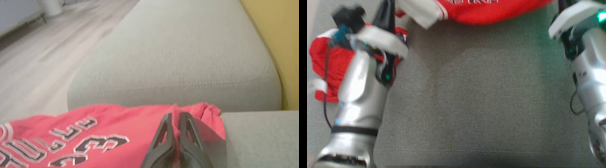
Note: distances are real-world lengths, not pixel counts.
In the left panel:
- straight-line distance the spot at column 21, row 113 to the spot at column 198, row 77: 1.11 m
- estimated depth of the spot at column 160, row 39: 0.59 m
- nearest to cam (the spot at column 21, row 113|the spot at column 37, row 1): The spot at column 21, row 113
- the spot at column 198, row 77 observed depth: 0.44 m
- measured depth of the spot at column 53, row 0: 3.17 m
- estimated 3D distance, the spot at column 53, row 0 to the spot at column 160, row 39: 3.16 m
